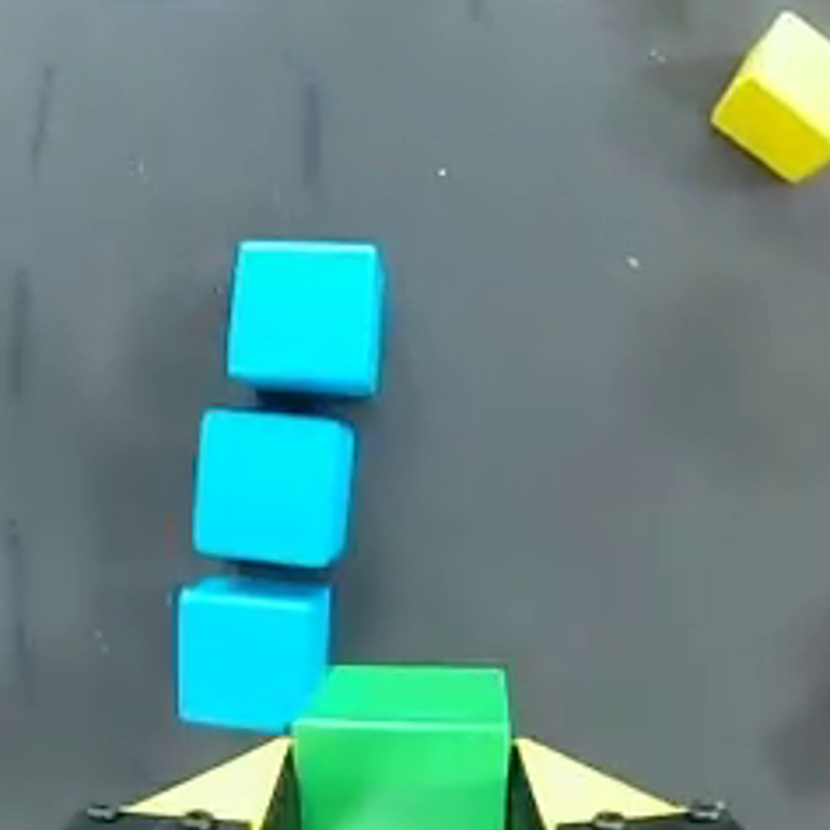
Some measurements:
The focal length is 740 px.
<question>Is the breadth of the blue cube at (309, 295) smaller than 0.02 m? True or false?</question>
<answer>False</answer>
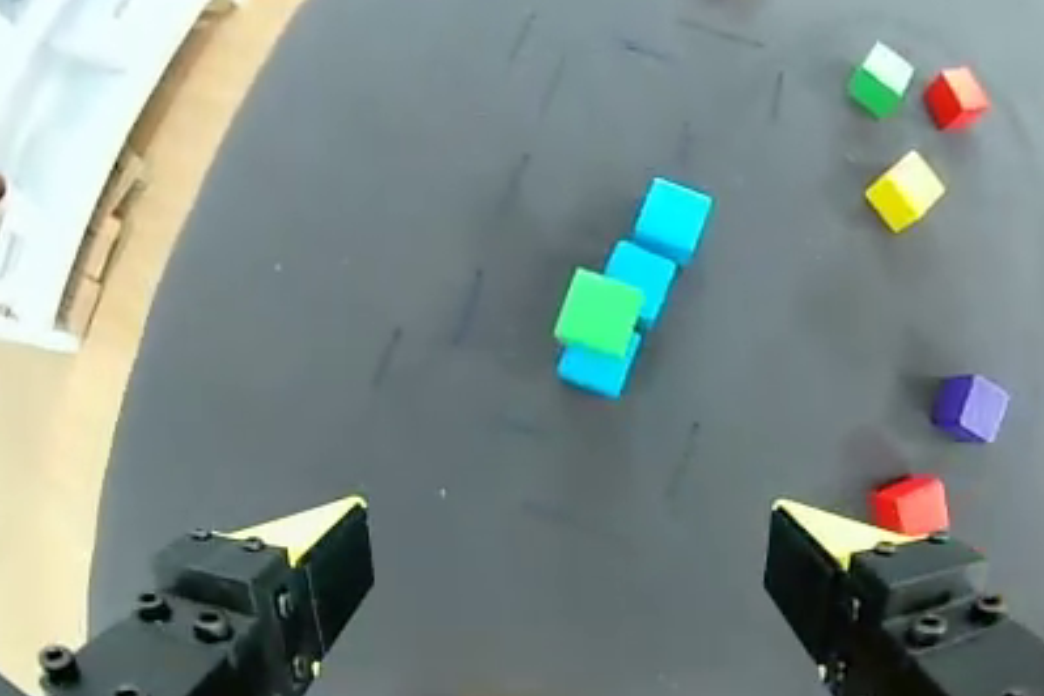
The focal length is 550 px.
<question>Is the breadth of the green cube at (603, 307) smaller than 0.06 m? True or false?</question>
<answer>True</answer>
